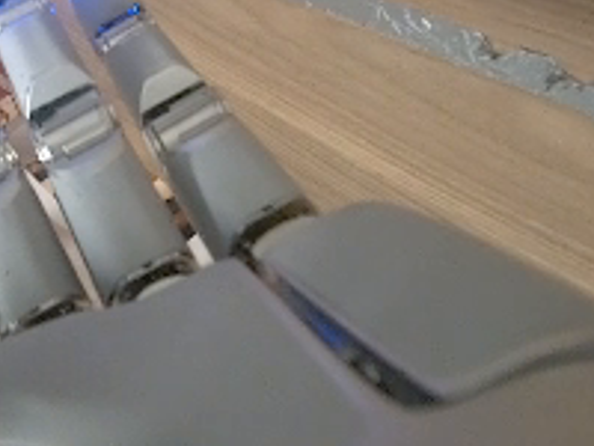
### Tell me if point (500, 10) is beyond 10 cm from the camera.
yes

### Tell me if point (429, 188) is beyond 80 cm from the camera.
no

### Tell me if point (221, 66) is beyond 30 cm from the camera.
yes

### Tell me if point (307, 156) is beyond 30 cm from the camera.
yes

### Tell me if point (553, 233) is beyond 20 cm from the camera.
yes

